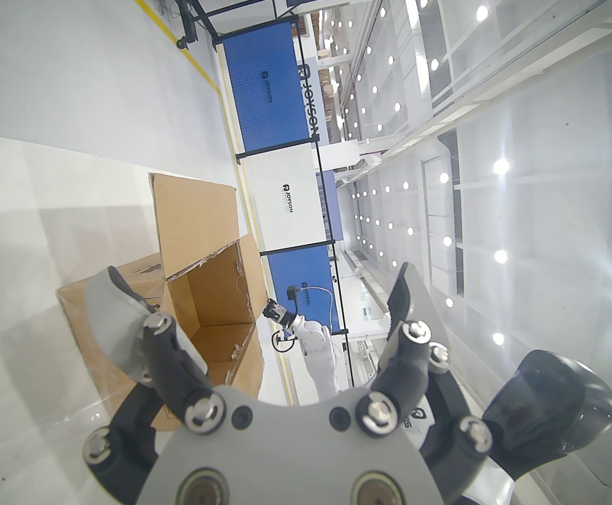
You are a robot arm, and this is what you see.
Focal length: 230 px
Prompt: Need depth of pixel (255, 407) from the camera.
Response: Relative to the camera, pixel (255, 407) sits at a depth of 6.1 cm.

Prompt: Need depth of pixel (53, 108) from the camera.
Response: Relative to the camera, pixel (53, 108) sits at a depth of 76.3 cm.

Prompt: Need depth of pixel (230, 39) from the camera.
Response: Relative to the camera, pixel (230, 39) sits at a depth of 227.9 cm.

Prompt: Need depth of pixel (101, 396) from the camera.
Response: Relative to the camera, pixel (101, 396) sits at a depth of 30.4 cm.

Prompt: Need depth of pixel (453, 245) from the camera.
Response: Relative to the camera, pixel (453, 245) sits at a depth of 491.1 cm.

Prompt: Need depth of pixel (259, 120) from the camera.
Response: Relative to the camera, pixel (259, 120) sits at a depth of 252.8 cm.

